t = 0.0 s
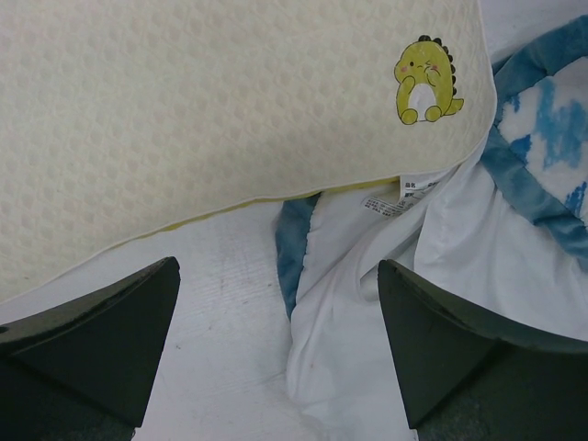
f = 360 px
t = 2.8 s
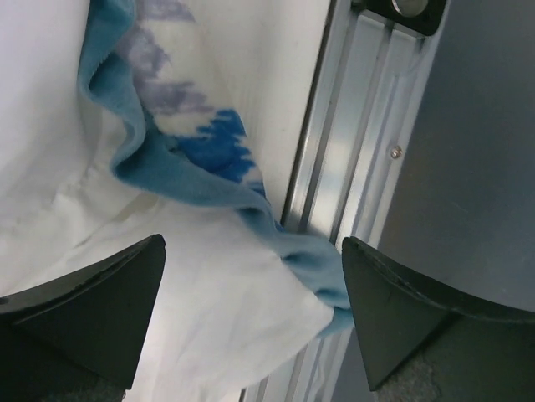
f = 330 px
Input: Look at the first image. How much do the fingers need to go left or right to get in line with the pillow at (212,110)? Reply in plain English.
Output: The left-right offset of the pillow at (212,110) with respect to the end effector is 54 millimetres left.
